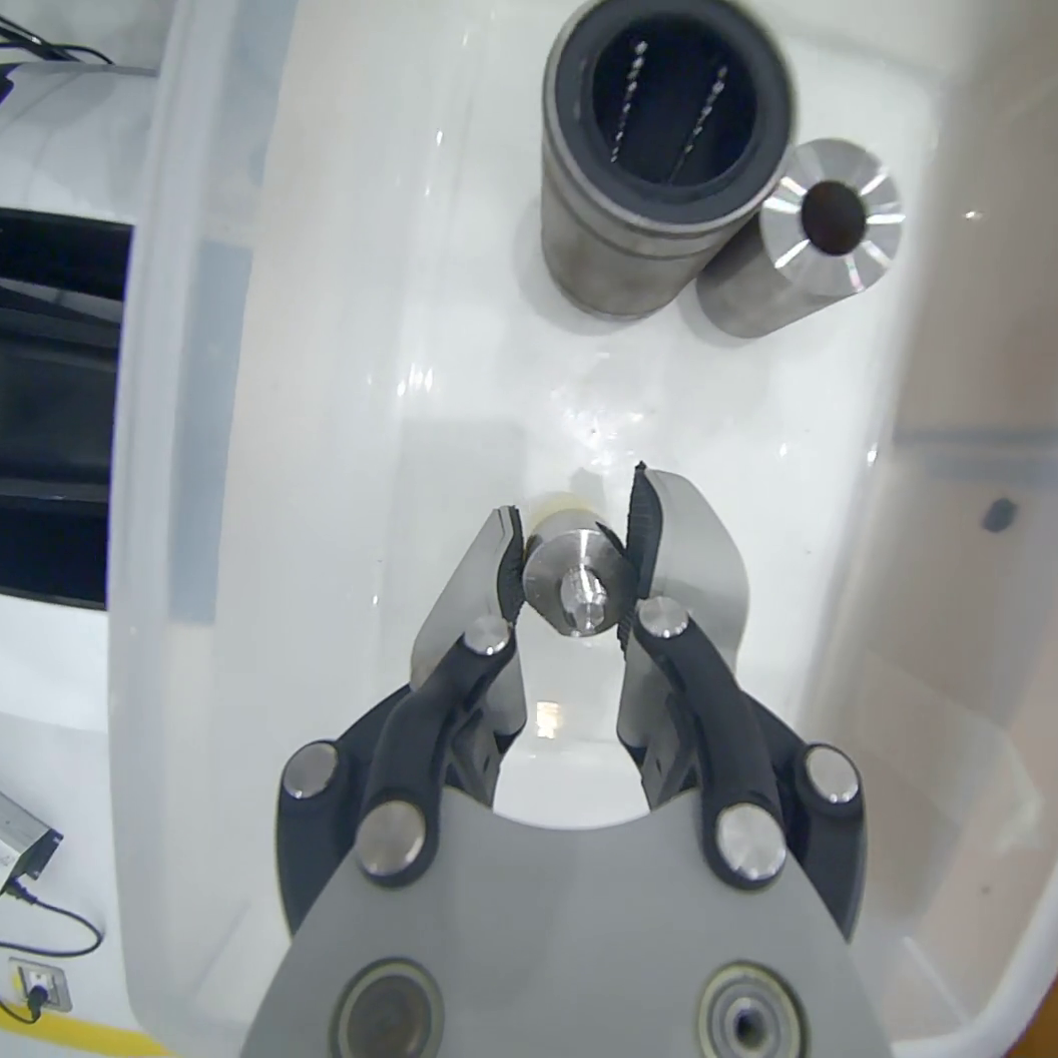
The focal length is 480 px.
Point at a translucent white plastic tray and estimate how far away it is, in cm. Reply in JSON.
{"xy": [357, 362], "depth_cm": 15.6}
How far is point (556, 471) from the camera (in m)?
0.168
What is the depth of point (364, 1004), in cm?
4.4
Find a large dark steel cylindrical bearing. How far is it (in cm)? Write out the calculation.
Position in the image: (669, 104)
Edges: (543, 156), (782, 161)
Apparent size = √((782 - 543)² + (161 - 156)²) = 239 px
True size ≈ 4.8 cm
Distance from the camera = focal length × true size / apparent size = 480 × 4.8 / 239 = 9.6 cm
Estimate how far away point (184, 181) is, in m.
0.061
